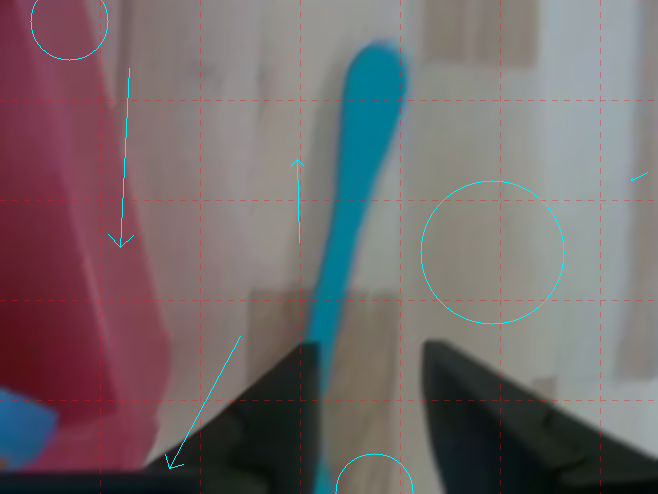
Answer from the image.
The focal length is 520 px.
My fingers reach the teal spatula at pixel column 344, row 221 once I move 6 millimeters to the left, 16 millimeters up and 60 millimeters forward.
